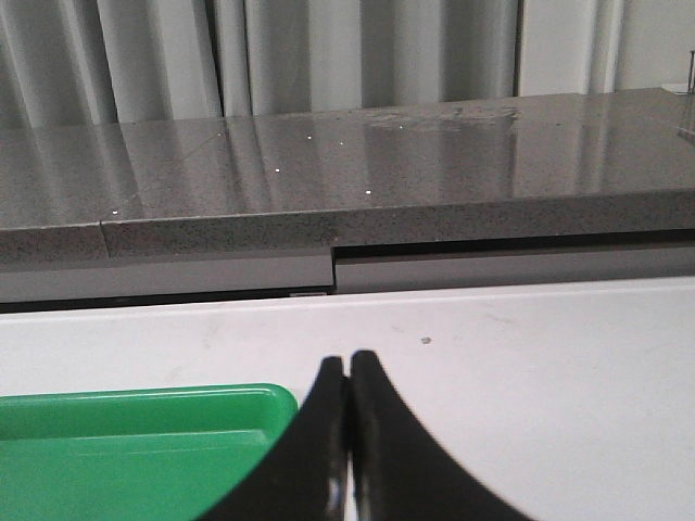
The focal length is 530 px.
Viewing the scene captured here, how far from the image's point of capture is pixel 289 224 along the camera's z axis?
1.731 ft

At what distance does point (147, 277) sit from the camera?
1.870ft

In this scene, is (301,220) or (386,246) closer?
(301,220)

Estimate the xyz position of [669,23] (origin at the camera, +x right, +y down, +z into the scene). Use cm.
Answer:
(62.1, -42.9, 102.7)

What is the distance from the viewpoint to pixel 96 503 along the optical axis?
1.107 feet

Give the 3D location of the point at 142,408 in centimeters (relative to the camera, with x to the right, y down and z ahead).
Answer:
(-14.5, 11.6, 38.8)

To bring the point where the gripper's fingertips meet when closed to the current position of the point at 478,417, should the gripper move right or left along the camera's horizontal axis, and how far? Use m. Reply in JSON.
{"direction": "right", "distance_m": 0.094}

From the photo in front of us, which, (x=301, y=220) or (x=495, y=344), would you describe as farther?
(x=301, y=220)

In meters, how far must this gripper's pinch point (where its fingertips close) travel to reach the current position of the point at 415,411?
0.298

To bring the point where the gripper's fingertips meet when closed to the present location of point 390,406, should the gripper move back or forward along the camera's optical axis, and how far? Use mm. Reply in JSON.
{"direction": "back", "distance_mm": 28}

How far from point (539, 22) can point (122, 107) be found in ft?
2.769

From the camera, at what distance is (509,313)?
1.685 feet

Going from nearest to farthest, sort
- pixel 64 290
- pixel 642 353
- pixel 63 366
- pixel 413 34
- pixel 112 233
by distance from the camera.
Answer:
pixel 642 353 < pixel 63 366 < pixel 112 233 < pixel 64 290 < pixel 413 34

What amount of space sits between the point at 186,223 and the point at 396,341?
0.770 ft

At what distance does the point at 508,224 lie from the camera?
524mm

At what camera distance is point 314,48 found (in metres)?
1.085

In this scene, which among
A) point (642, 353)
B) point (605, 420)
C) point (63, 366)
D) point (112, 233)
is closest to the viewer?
point (605, 420)

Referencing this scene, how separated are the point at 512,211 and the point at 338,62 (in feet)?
2.196

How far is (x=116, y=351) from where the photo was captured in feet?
1.632

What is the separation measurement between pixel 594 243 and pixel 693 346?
0.462 feet

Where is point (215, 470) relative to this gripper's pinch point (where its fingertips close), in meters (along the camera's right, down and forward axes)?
(-0.088, 0.115, 0.238)

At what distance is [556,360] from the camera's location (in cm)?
44.2

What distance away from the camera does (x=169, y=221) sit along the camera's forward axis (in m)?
0.528

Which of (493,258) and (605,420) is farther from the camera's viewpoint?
(493,258)

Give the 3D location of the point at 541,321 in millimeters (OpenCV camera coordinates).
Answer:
(182, 68, 496)

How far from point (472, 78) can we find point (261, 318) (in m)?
0.791

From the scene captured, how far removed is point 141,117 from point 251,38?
289 mm
